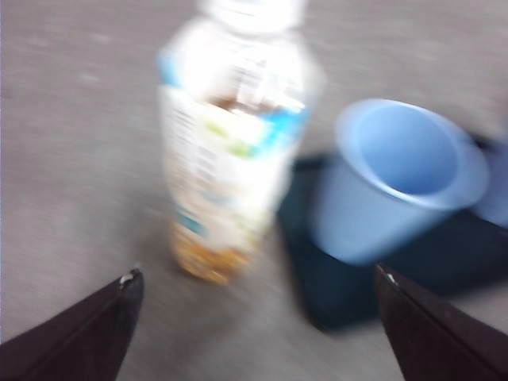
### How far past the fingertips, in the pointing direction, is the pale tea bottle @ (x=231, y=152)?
39 millimetres.

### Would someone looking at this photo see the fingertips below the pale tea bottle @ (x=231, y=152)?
Yes.

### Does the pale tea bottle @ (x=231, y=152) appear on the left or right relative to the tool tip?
Left.

